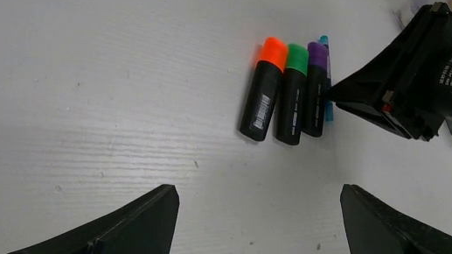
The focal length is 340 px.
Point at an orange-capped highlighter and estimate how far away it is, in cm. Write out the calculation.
Location: (267, 74)
Opposite edges: (251, 85), (277, 92)
Size in the image = sqrt((277 - 251)**2 + (92 - 85)**2) = 27 px
Real size ~ 2.4 cm
Depth = focal length * real size / size in the image = 340 * 2.4 / 27 = 30.2 cm
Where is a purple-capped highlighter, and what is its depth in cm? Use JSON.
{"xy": [315, 100], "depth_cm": 33.3}
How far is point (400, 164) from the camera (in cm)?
41.8
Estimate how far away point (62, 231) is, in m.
0.187
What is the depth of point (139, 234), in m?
0.103
